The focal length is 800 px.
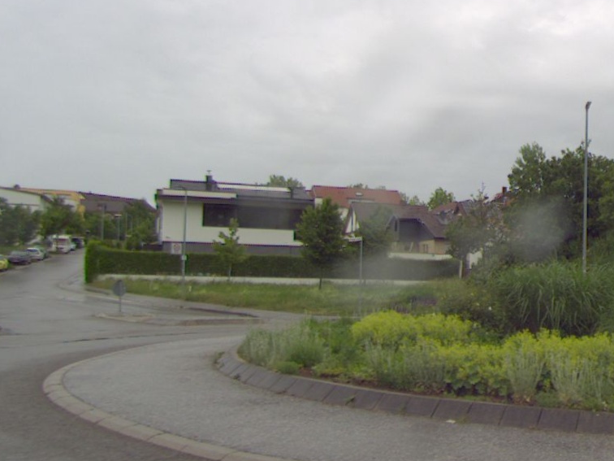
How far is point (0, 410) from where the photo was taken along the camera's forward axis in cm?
798

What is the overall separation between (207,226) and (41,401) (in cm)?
6029

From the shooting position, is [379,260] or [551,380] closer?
[551,380]

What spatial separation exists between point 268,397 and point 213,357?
10.2 ft

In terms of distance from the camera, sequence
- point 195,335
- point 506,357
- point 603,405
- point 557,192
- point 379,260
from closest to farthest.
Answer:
point 603,405, point 506,357, point 195,335, point 557,192, point 379,260

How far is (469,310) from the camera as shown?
1158cm

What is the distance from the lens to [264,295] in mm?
40590

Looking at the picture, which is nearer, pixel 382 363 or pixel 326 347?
pixel 382 363

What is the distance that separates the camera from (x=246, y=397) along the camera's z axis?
7865 mm

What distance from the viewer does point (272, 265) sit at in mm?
65640

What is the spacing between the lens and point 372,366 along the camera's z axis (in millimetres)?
8634

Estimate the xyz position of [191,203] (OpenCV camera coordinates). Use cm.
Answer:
(-886, -202, 6825)

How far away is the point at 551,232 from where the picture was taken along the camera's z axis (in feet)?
173

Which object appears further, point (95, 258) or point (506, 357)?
point (95, 258)

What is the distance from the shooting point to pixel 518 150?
187ft

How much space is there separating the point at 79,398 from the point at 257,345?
8.57 ft

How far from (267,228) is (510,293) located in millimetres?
57870

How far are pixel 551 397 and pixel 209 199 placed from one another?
62693 millimetres

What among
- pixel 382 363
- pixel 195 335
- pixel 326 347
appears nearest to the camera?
pixel 382 363

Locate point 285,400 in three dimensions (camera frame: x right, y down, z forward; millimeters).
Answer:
(-186, 1572, 7883)

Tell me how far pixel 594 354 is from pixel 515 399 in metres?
1.61

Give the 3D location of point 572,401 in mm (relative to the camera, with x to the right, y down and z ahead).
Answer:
(2294, 1435, 6665)

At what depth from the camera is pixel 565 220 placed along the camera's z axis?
53.9 m
